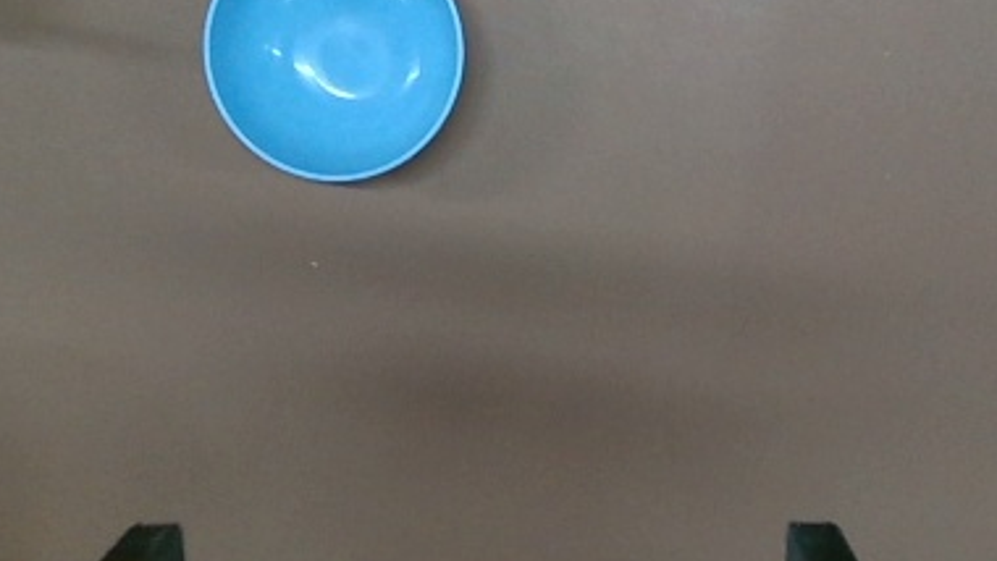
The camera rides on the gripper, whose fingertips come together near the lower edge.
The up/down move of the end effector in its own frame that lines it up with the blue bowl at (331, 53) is 0.09 metres up.
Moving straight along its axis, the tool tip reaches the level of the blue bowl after 0.40 metres.
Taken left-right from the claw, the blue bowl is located 0.11 metres to the left.
